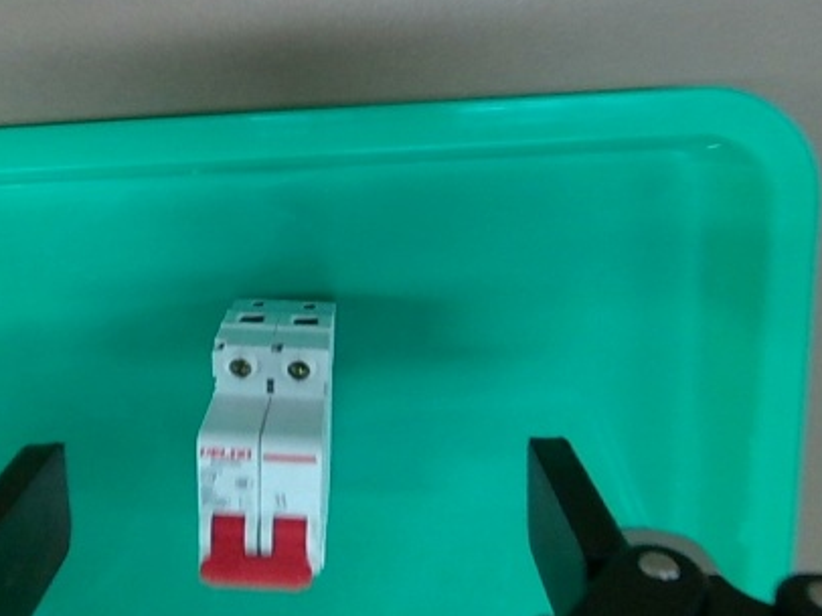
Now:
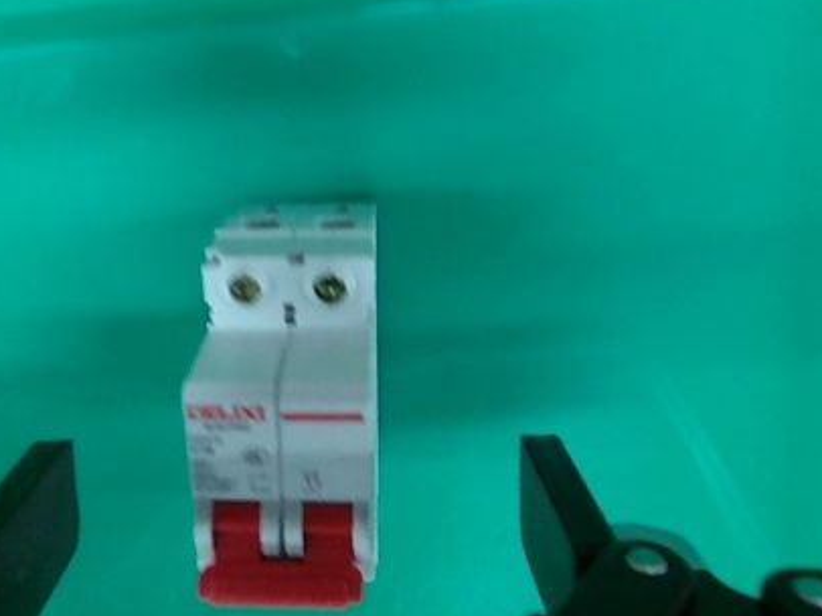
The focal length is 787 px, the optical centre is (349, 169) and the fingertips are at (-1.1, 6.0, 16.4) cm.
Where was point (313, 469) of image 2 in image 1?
[282, 494]
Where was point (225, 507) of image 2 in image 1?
[221, 518]
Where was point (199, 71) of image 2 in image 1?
[212, 206]
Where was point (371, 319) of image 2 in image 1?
[327, 390]
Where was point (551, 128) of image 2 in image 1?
[463, 256]
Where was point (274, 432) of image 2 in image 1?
[257, 467]
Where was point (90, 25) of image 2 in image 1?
[133, 172]
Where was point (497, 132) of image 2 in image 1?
[424, 257]
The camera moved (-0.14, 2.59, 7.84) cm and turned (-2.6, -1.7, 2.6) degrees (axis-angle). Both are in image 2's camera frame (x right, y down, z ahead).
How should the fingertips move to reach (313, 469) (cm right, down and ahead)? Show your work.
In image 1: (282, 494)
Lens distortion: small
Corrected for the turn = (282, 494) rotated by (2.6, 1.7, -2.6) degrees = (320, 455)
Parallax in y = 455 − 469 = -14 px
Pixels from centre = 455 − 169 = 286 px
Depth = (focal length × move down − pixels from centre × move ahead) ÷ parallax = (787 × 2.59 − 286 × 7.84) ÷ (-14) = (2038.33 − 2242.24) ÷ (-14) = -203.91 ÷ (-14) = 14.6 cm
Right of the camera = (x − centre x) × depth ÷ focal length = (313 − 349) × 14.6 ÷ 787 = -0.7 cm
Down from the camera = (y − centre y) × depth ÷ focal length = (469 − 169) × 14.6 ÷ 787 = 5.6 cm
Offset = (right, down, depth) − fingertips = (-0.7, 5.6, 14.6) − (-1.1, 6.0, 16.4) = (0.4, -0.4, -1.8) cm
Would closing now pinch that exact spot? yes
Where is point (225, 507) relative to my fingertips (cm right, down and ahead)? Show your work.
In image 1: (221, 518)
Lens distortion: small
Corrected for the turn = (221, 518) rotated by (2.6, 1.7, -2.6) degrees = (262, 480)
Parallax in x = 262 − 225 = 37 px
Pixels from centre = 262 − 349 = -87 px
Depth = (focal length × move right − pixels from centre × move ahead) ÷ parallax = (787 × (-0.14) − (-87) × 7.84) ÷ 37 = (-110.18 − (-682.08)) ÷ 37 = 571.9 ÷ 37 = 15.5 cm
Right of the camera = (x − centre x) × depth ÷ focal length = (225 − 349) × 15.5 ÷ 787 = -2.4 cm
Down from the camera = (y − centre y) × depth ÷ focal length = (507 − 169) × 15.5 ÷ 787 = 6.7 cm
Offset = (right, down, depth) − fingertips = (-2.4, 6.7, 15.5) − (-1.1, 6.0, 16.4) = (-1.3, 0.7, -0.9) cm
Would closing now pinch that exact spot? yes
